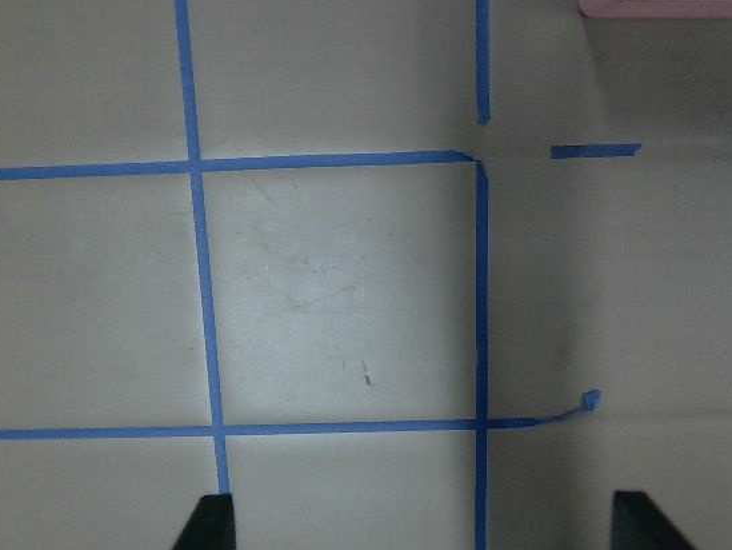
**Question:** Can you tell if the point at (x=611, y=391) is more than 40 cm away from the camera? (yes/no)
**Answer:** yes

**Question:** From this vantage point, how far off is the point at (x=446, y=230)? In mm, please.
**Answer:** ~522 mm

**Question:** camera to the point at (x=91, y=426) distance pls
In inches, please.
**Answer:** ~22.6 in

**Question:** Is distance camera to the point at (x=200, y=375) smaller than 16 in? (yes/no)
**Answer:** no

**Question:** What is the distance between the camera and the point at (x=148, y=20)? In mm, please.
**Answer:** ~496 mm

